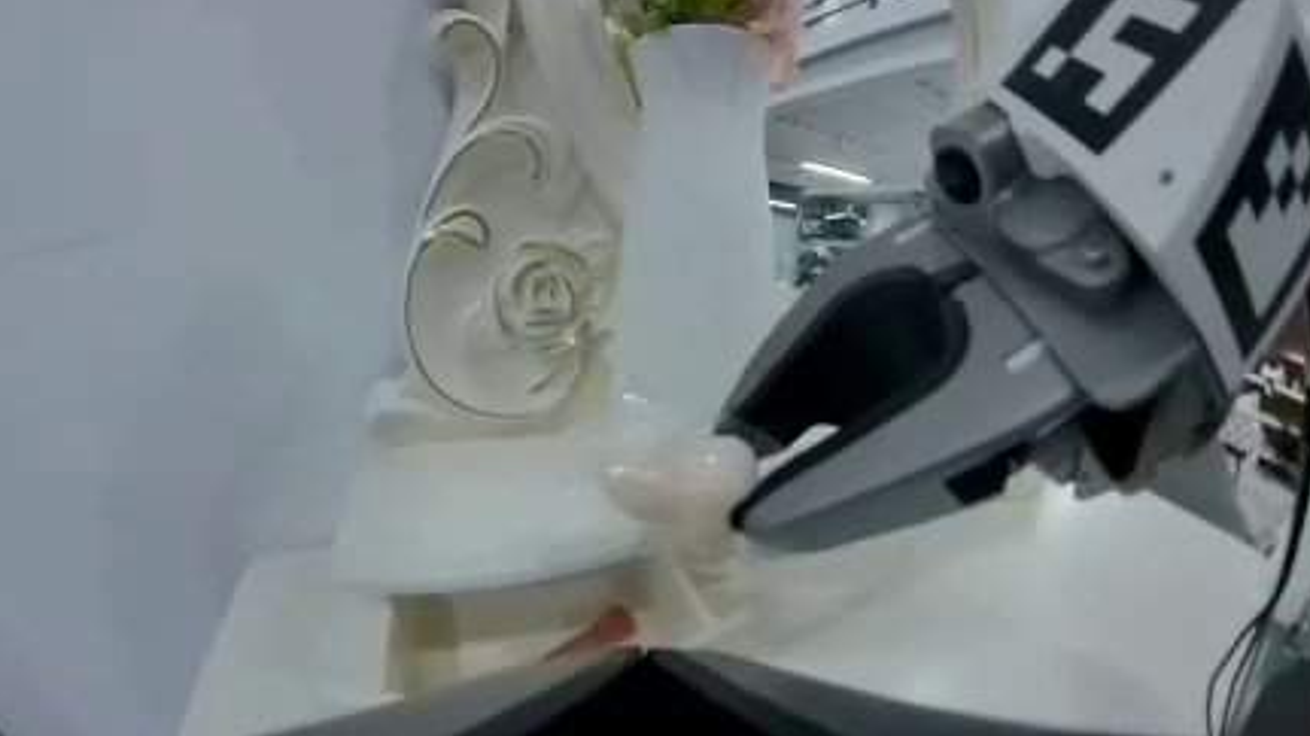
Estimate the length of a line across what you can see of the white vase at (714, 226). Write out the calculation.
Real size ≈ 7.7 cm
Edge pixels: (625, 221), (773, 230)
Apparent size = √((773 - 625)² + (230 - 221)²) = 148 px
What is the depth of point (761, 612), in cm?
28.3
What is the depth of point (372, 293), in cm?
27.7
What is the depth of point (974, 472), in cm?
9.7
